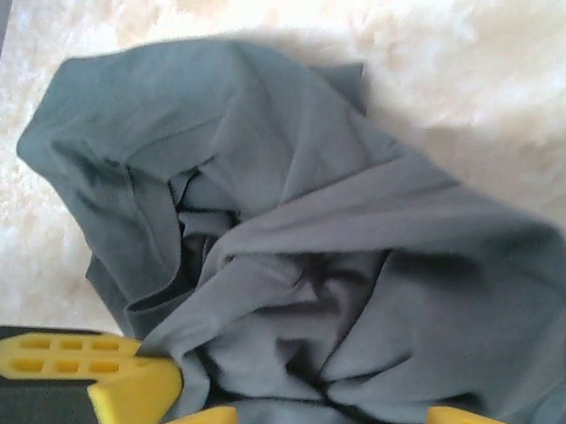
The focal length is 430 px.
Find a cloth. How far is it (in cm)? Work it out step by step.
Position in the image: (333, 289)
Opposite edges: (145, 354), (449, 176)
Span in pixels = √((449 − 145)² + (354 − 176)²) = 352 px
Actual span ≈ 15.0 cm
Depth = focal length × actual span / span in pixels = 430 × 15.0 / 352 = 18.3 cm
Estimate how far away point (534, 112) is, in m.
0.231
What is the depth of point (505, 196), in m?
0.232
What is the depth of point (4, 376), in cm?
13.7
